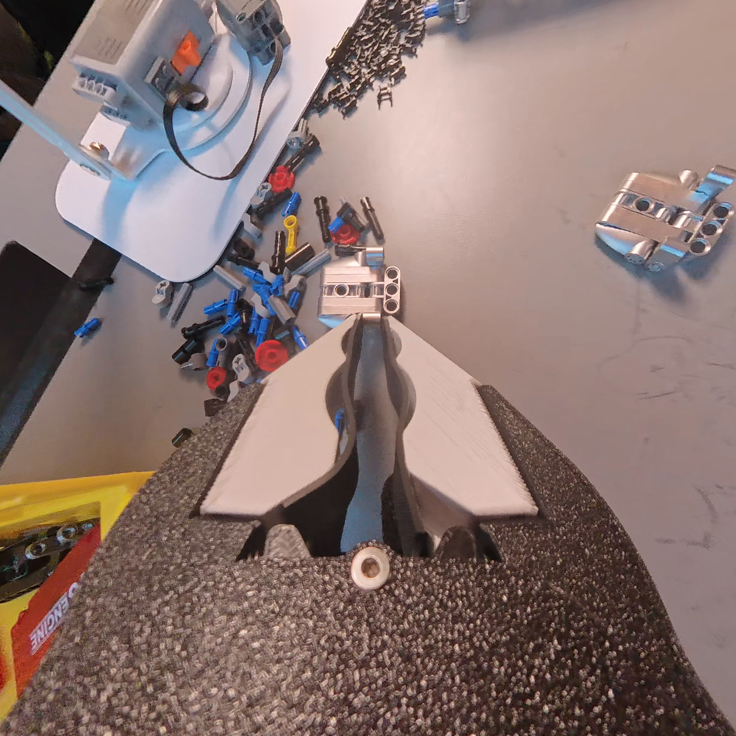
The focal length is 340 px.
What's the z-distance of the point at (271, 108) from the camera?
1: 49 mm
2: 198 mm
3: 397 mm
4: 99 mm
2
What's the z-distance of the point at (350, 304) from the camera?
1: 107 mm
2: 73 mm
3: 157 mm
3
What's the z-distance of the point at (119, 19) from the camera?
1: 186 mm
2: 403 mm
1
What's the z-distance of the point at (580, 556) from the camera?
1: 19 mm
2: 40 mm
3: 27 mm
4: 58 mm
4
